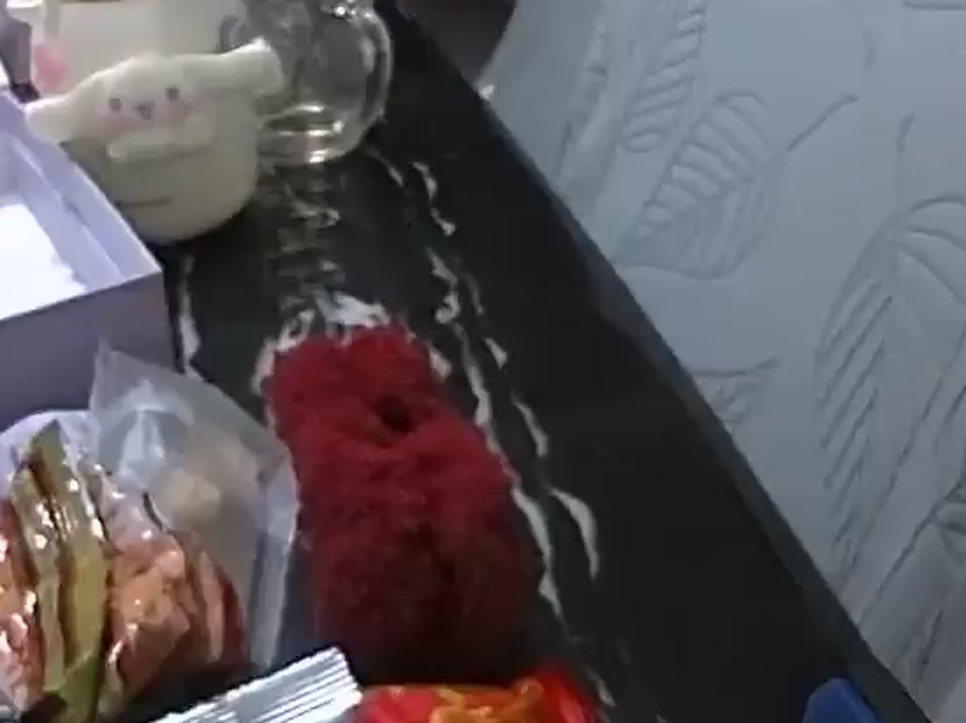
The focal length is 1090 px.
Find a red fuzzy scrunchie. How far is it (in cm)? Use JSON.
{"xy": [424, 574], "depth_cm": 24.0}
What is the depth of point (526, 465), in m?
0.349
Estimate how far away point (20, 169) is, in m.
0.505
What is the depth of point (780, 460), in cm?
46.3
